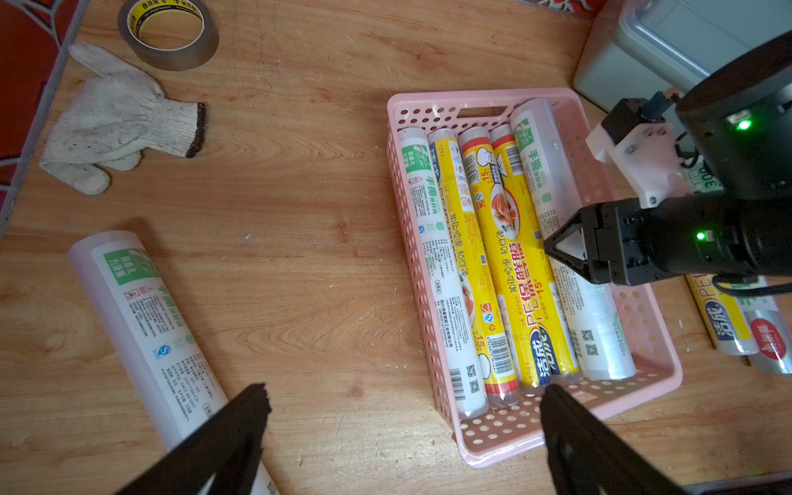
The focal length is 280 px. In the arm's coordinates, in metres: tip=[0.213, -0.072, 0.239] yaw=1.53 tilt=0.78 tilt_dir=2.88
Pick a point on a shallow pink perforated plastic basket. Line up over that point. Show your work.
Shallow pink perforated plastic basket: at (501, 434)
Spot straight below the gripper: (355, 349)
Error right in the image ~ 0.128 m
Error up in the image ~ -0.065 m
Image right, in the arm's axes = (cos(yaw), sin(yaw)) = (cos(1.53), sin(1.53)) = (0.041, 0.999)
Image up, in the arm's axes = (-sin(yaw), cos(yaw)) = (-0.999, 0.041)
Move = error right * image right + error up * image up = 0.128 * (0.041, 0.999) + (-0.065) * (-0.999, 0.041) = (0.070, 0.125) m
New position = tip + move = (0.213, -0.072) + (0.070, 0.125) = (0.283, 0.053) m
Distance to move = sqrt(0.070**2 + 0.125**2) = 0.143 m
Lined up to begin with (within 0.02 m)? 0.143 >= 0.02, so no
